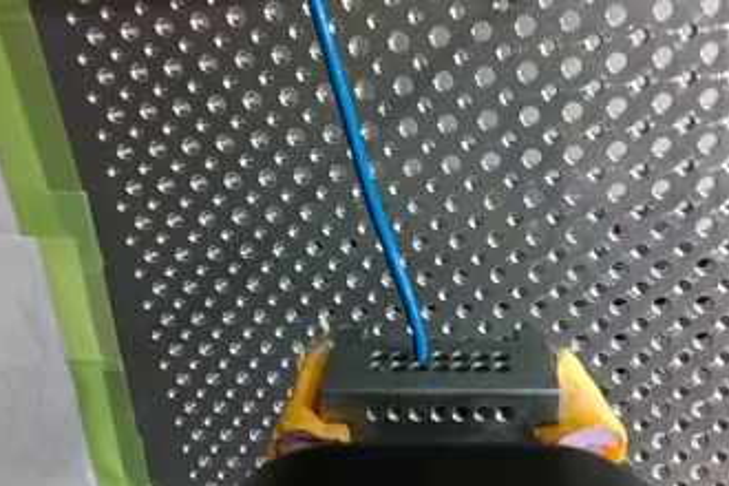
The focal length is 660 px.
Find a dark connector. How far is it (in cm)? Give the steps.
Pixel: (440, 385)
Edge pixels: (321, 384), (560, 387)
Size in the image = sqrt((560 - 321)**2 + (387 - 384)**2) = 239 px
Physical size ~ 4.1 cm
Distance = focal length * physical size / size in the image = 660 * 4.1 / 239 = 11.3 cm
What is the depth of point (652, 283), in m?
0.335
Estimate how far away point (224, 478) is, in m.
0.437
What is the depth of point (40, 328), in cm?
42.2
